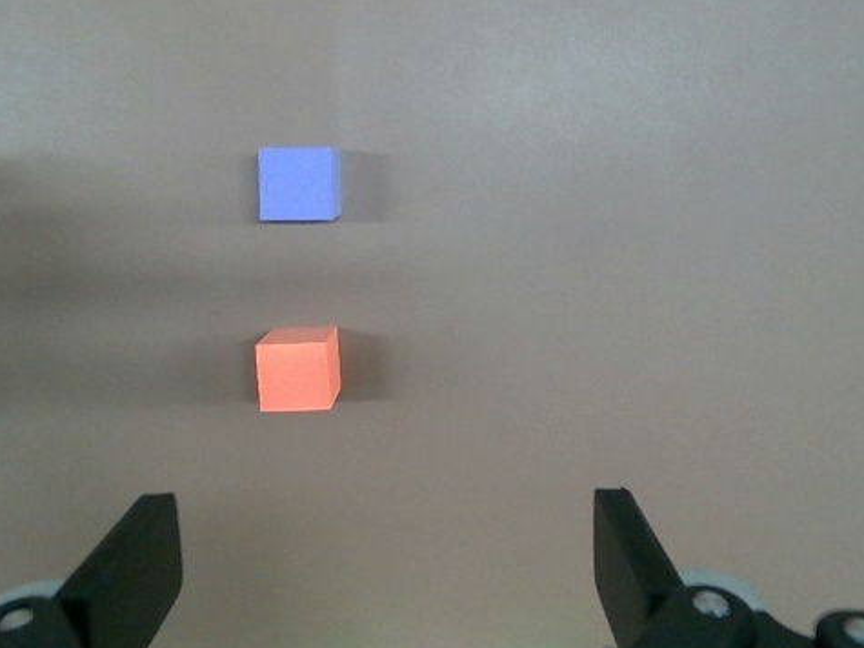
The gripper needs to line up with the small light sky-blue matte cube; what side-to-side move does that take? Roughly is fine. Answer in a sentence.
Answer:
Relative to the jaws, the side-to-side position of the small light sky-blue matte cube is 10 centimetres left.
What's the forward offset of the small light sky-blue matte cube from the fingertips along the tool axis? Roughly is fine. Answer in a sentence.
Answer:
In the pointing direction, the distance still to close between the jaws and the small light sky-blue matte cube is 43 centimetres.
